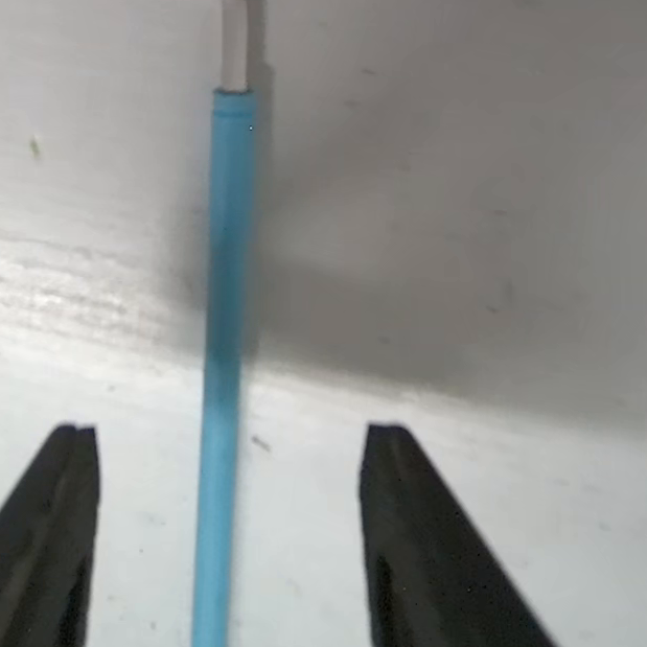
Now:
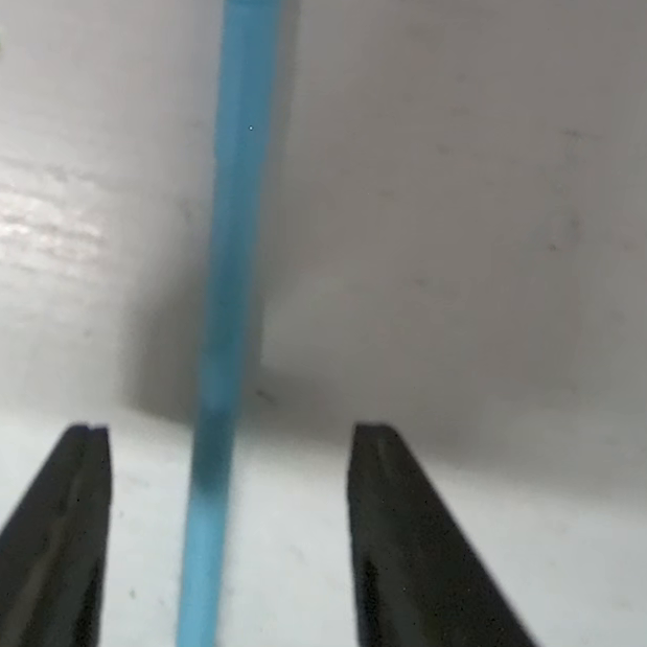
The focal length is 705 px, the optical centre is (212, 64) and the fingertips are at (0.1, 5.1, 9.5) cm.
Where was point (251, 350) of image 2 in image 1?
[246, 402]
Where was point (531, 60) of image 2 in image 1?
[462, 152]
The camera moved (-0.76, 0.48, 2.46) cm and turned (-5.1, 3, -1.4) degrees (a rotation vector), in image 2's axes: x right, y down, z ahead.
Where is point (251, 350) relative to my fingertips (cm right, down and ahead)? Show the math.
In image 1: (246, 402)
Lens distortion: small
Corrected for the turn = (246, 402) rotated by (5.1, -3, 1.4) degrees = (201, 328)
Disparity in x = 201 - 251 = -50 px
Pixels from centre = 201 - 212 = -11 px
Depth = (focal length · move right - pixels from centre · move ahead) / disparity = (705 · (-0.76) - (-11) · 2.46) / (-50) = (-535.8 - (-27.06)) / (-50) = -508.74 / (-50) = 10.2 cm
Right of the camera ≈ 0.6 cm
Down from the camera ≈ 3.9 cm
Offset = (right, down, depth) - fingertips = (0.6, 3.9, 10.2) - (0.1, 5.1, 9.5) = (0.5, -1.2, 0.7) cm
Between the fingers? maybe
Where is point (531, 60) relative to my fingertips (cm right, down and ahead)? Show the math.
In image 1: (462, 152)
Lens distortion: small
Corrected for the turn = (462, 152) rotated by (5.1, -3, 1.4) degrees = (418, 93)
Disparity in x = 418 - 531 = -113 px
Pixels from centre = 418 - 212 = 206 px
Depth = (focal length · move right - pixels from centre · move ahead) / disparity = (705 · (-0.76) - 206 · 2.46) / (-113) = (-535.8 - 506.76) / (-113) = -1042.56 / (-113) = 9.2 cm
Right of the camera = (x - centre x) · depth / focal length = (531 - 212) · 9.2 / 705 = 4.2 cm
Down from the camera = (y - centre y) · depth / focal length = (60 - 64) · 9.2 / 705 = -0.1 cm
Offset = (right, down, depth) - fingertips = (4.2, -0.1, 9.2) - (0.1, 5.1, 9.5) = (4.1, -5.2, -0.3) cm
Between the fingers? no
